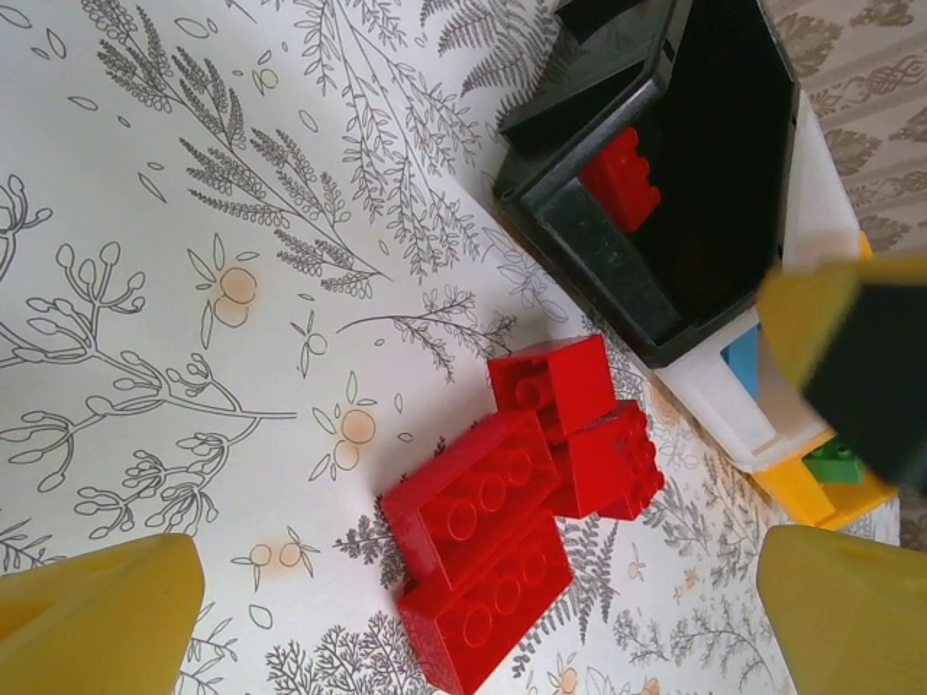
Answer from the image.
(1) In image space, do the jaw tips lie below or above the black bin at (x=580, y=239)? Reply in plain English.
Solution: In the photo, the jaw tips are below the black bin at (x=580, y=239).
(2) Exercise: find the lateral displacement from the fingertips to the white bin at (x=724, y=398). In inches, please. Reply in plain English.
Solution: Something like 5 inches to the right.
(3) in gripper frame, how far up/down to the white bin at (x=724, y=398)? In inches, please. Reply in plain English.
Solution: Move 3 inches down.
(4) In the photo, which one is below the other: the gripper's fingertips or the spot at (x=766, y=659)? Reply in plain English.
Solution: The spot at (x=766, y=659) appears below the gripper's fingertips in the photo.
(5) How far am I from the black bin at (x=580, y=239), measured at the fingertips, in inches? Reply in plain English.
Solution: About 6 inches straight-line.
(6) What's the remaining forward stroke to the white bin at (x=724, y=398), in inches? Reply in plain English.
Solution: 7 inches more.
